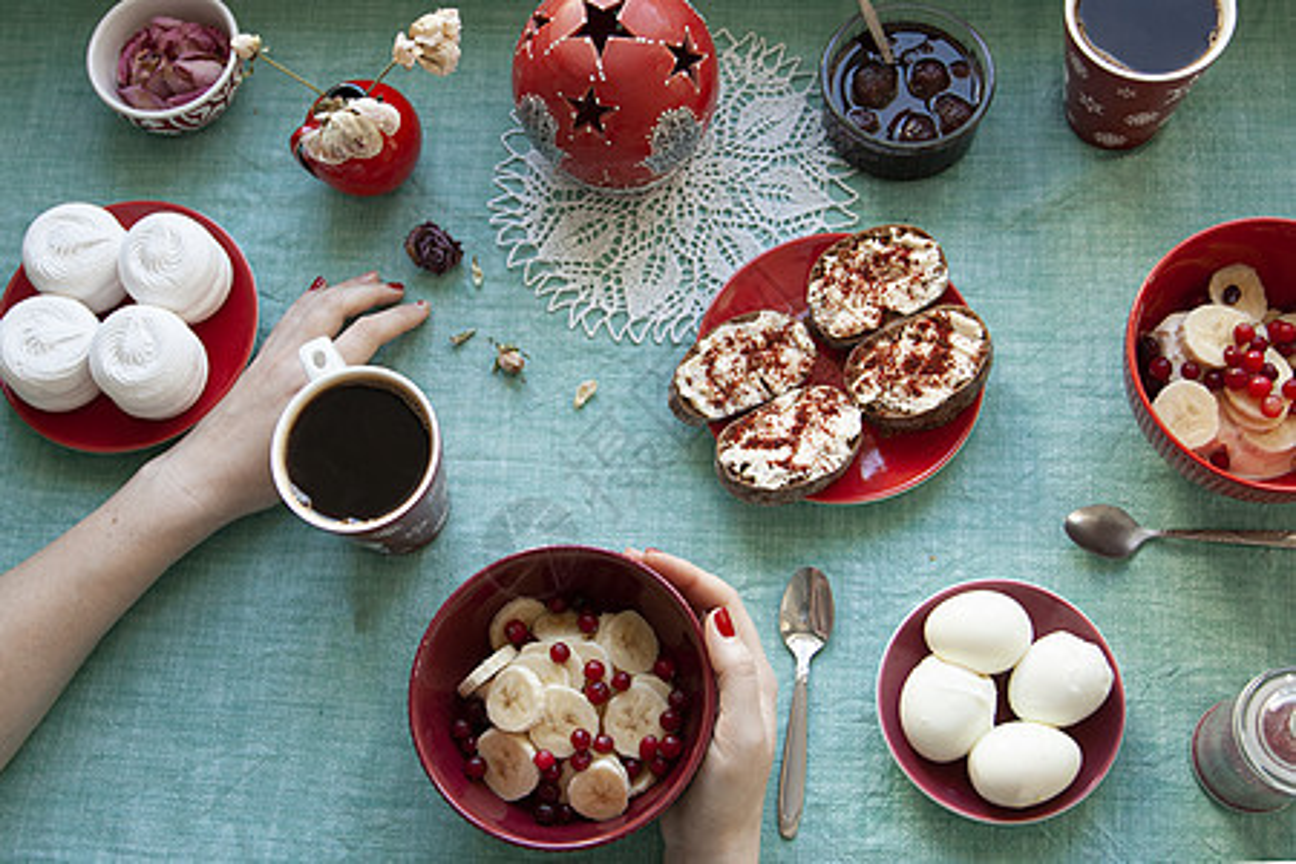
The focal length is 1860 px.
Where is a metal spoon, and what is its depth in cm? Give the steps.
Position in the image: (802, 643)
Edge pixels: (787, 836), (810, 568)
Apparent size = sqrt((810 - 787)^2 + (836 - 568)^2) = 269 px
Physical size ≈ 14.1 cm
Depth = focal length * physical size / apparent size = 1860 * 14.1 / 269 = 97.5 cm
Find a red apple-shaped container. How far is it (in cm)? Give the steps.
Position in the image: (370, 165)
Edge pixels: (292, 142), (421, 145)
Apparent size = sqrt((421 - 292)^2 + (145 - 142)^2) = 129 px
Physical size ≈ 7.1 cm
Depth = focal length * physical size / apparent size = 1860 * 7.1 / 129 = 102.4 cm
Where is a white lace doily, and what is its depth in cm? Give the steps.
Position in the image: (681, 211)
Edge pixels: (528, 283), (822, 133)
Apparent size = sqrt((822 - 528)^2 + (283 - 133)^2) = 330 px
Physical size ≈ 18.3 cm
Depth = focal length * physical size / apparent size = 1860 * 18.3 / 330 = 103.1 cm
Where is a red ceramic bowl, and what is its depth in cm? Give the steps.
Position in the image: (473, 646)
Edge pixels: (427, 773), (678, 594)
Apparent size = sqrt((678 - 427)^2 + (773 - 594)^2) = 308 px
Physical size ≈ 15.2 cm
Depth = focal length * physical size / apparent size = 1860 * 15.2 / 308 = 91.8 cm
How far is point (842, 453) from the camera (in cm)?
95.7
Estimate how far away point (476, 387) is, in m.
1.022
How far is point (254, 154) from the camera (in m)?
1.063
